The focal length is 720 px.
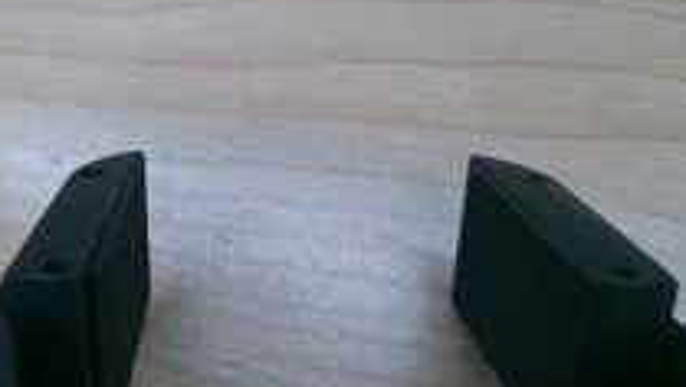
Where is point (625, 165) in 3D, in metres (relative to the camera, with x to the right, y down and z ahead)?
(0.047, -0.005, 0.128)

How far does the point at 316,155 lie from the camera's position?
12.4 cm

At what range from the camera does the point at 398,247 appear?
4.62 inches

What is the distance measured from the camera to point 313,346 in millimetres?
109

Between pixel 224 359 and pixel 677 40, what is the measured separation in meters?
0.102

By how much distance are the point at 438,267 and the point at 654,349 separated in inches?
1.82

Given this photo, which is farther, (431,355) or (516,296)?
(431,355)

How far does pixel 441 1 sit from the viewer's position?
0.142m

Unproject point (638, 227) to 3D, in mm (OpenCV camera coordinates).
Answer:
(47, 6, 123)

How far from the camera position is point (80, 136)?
12.2 centimetres

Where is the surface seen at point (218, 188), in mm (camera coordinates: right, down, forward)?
(-21, -1, 119)

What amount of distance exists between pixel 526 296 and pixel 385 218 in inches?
1.60

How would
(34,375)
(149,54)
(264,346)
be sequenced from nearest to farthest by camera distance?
(34,375)
(264,346)
(149,54)

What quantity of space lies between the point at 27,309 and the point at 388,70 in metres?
0.086

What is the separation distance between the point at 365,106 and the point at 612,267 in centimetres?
6.5

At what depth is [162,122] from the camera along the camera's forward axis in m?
0.124

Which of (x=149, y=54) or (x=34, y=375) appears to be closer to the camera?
(x=34, y=375)

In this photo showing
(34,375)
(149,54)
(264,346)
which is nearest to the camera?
(34,375)

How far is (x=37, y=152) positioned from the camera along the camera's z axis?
0.392ft

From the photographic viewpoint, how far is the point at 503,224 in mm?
86

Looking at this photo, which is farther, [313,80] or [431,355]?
[313,80]

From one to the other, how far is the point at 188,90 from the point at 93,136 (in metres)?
0.019

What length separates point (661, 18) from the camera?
5.66 inches
